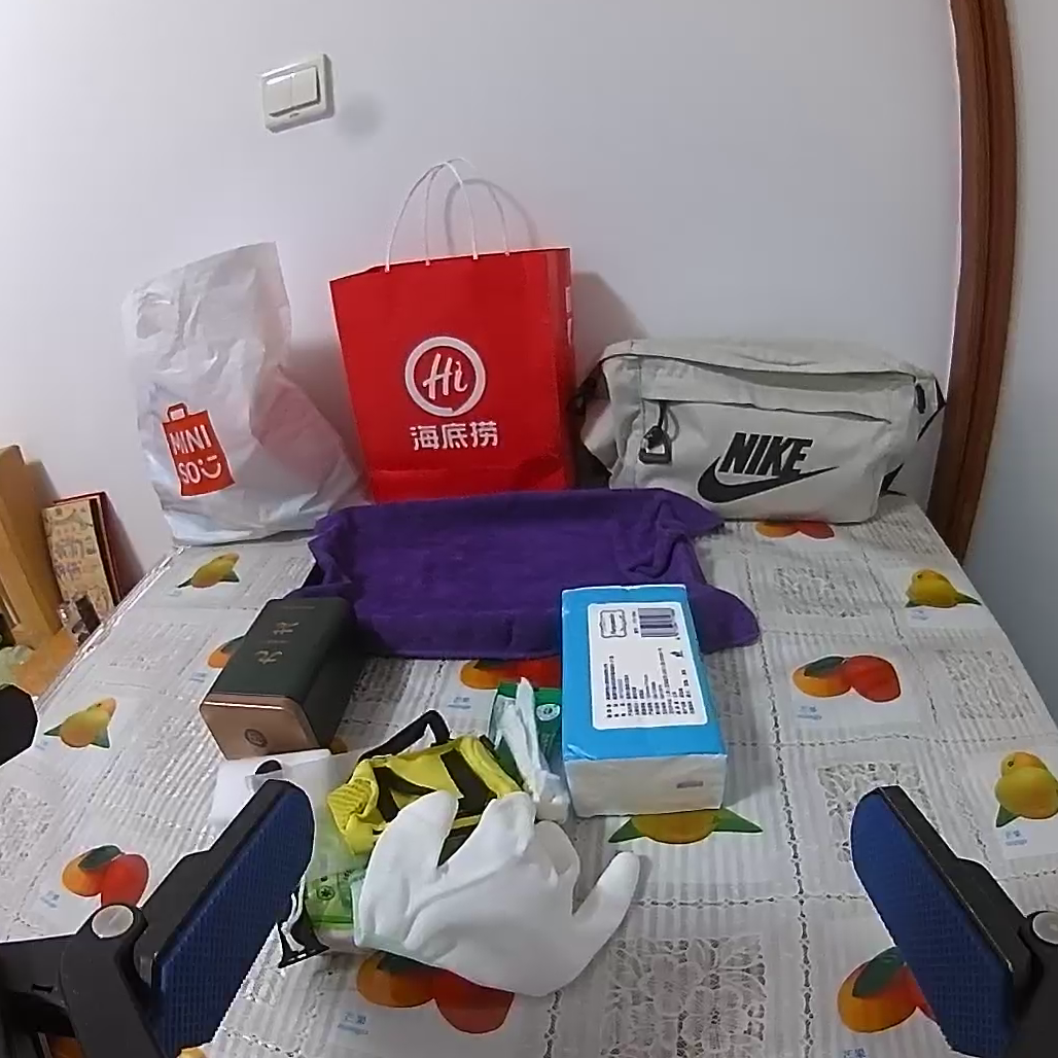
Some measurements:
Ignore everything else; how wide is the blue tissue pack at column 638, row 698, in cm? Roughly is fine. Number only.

9

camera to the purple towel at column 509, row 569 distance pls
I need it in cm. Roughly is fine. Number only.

58

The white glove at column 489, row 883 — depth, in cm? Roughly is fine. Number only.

27

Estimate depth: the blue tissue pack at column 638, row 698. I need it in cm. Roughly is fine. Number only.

36

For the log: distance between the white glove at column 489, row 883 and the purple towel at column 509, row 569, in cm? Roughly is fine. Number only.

35

